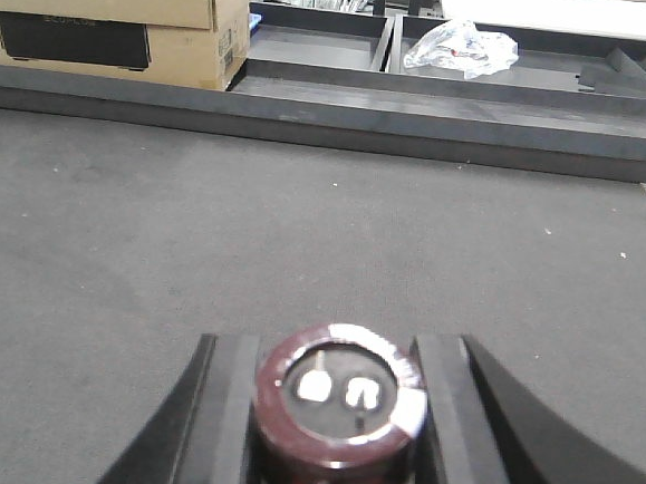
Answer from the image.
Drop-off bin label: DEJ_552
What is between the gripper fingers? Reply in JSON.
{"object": "dark red cylinder", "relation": "between", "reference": "gripper fingers"}
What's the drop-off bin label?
DEJ_552
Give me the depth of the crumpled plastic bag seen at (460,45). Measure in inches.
In this image, the depth of the crumpled plastic bag seen at (460,45) is roughly 59.4 inches.
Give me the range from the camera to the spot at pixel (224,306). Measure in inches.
In camera coordinates, the spot at pixel (224,306) has a depth of 24.0 inches.
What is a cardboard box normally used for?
It is used for storing or shipping things.
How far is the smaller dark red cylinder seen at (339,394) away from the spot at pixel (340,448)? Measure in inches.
distance from the smaller dark red cylinder seen at (339,394) to the spot at pixel (340,448) is roughly 0.4 inches
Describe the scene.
A dark gripper at the bottom edge holds a dark red cylinder with two pale round spots on its dark end, over a plain grey surface. Behind the surface is a dark metal frame. A cardboard box and a crumpled clear plastic bag are at the back.
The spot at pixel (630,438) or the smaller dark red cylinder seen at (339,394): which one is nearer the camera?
Between the spot at pixel (630,438) and the smaller dark red cylinder seen at (339,394), the one more in the foreground is the smaller dark red cylinder seen at (339,394).
